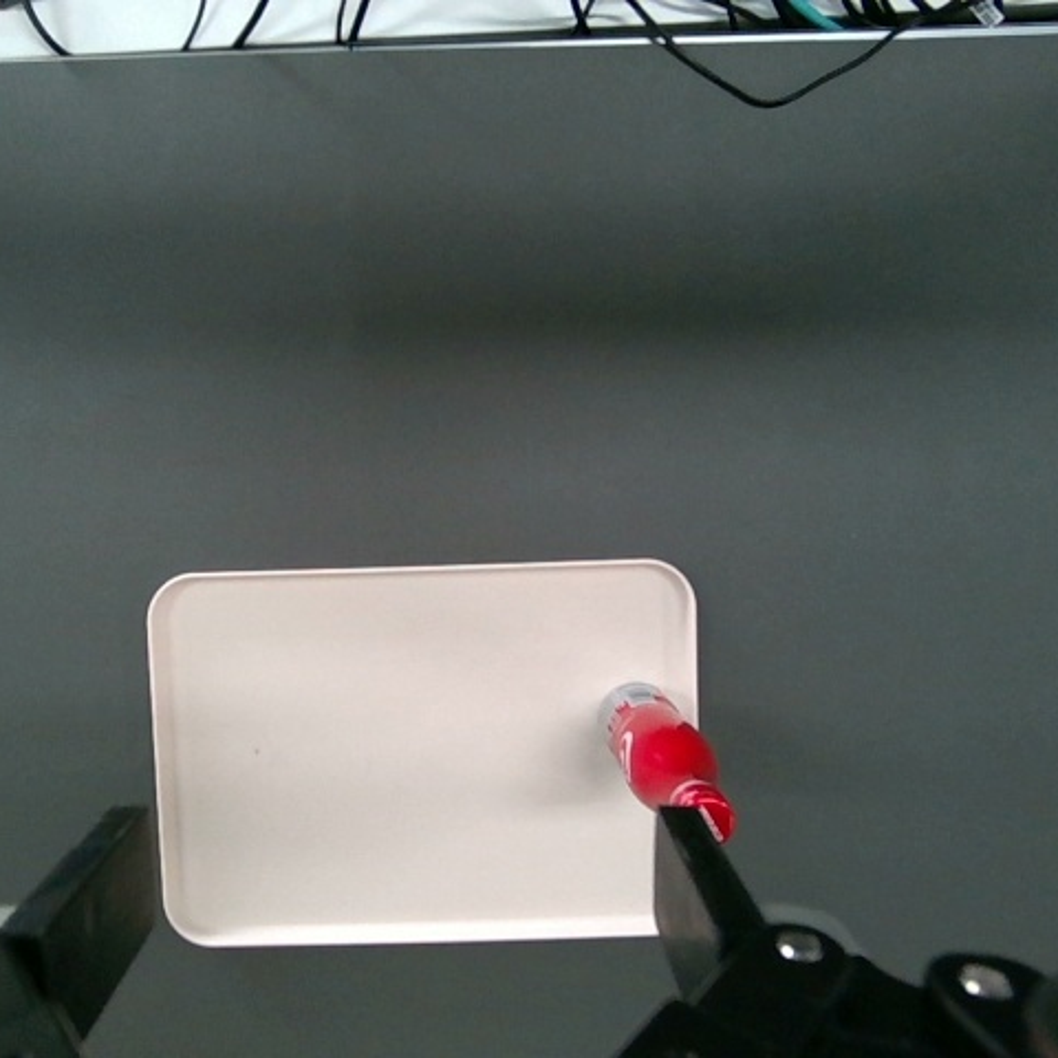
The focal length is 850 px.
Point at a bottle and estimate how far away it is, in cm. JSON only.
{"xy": [662, 750], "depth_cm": 47.5}
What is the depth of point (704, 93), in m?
0.580
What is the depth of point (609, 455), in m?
0.592
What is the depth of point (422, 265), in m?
0.586
